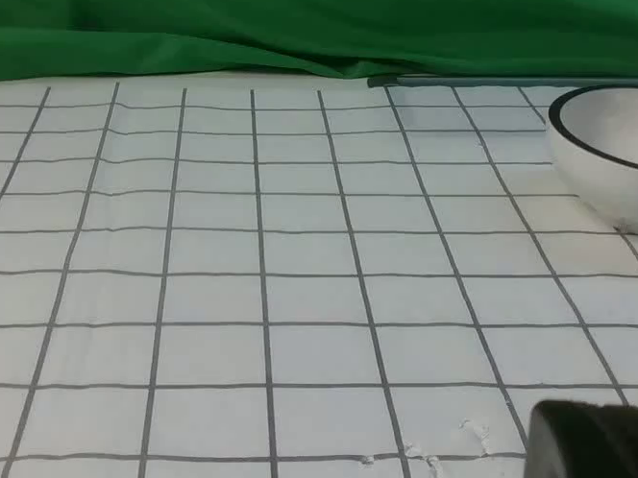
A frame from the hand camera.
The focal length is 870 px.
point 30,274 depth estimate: 41.2 centimeters
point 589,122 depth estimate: 49.7 centimeters
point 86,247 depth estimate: 43.6 centimeters
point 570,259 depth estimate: 44.8 centimeters
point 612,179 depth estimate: 43.3 centimeters
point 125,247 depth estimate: 43.8 centimeters
